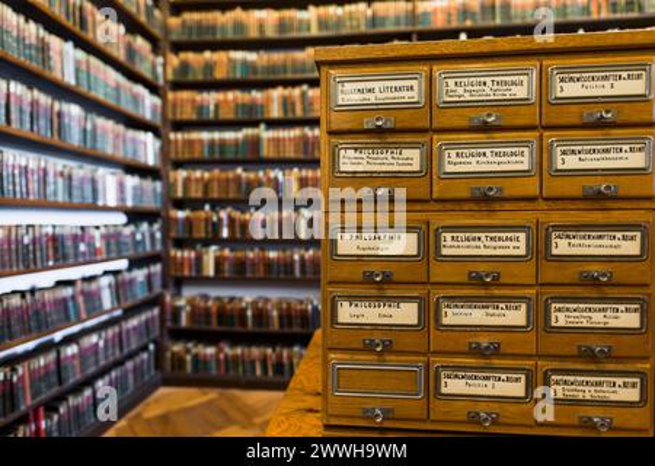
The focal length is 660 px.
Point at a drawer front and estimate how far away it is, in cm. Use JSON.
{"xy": [596, 322], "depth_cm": 84.6}
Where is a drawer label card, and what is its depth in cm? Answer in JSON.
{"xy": [597, 242], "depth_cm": 84.5}
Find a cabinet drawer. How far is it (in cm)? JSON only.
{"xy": [598, 396], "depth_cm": 84.3}
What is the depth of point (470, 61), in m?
0.864
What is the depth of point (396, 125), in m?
0.875
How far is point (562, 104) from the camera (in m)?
0.845
